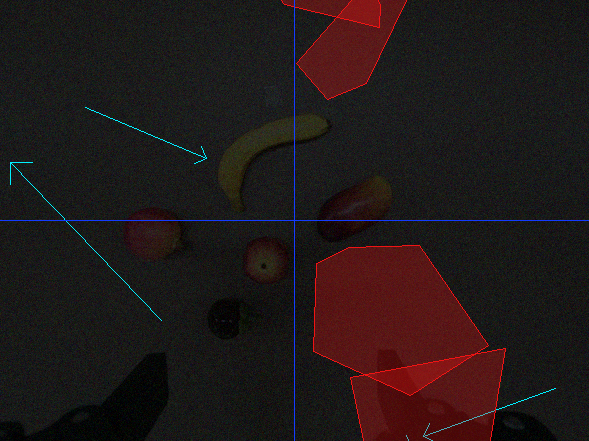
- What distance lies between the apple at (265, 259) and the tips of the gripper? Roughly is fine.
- Roughly 13 inches
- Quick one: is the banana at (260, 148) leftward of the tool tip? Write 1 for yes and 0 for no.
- 1
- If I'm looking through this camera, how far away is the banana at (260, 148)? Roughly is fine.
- Roughly 20 inches
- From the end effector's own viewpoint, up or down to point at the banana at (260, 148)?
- Up
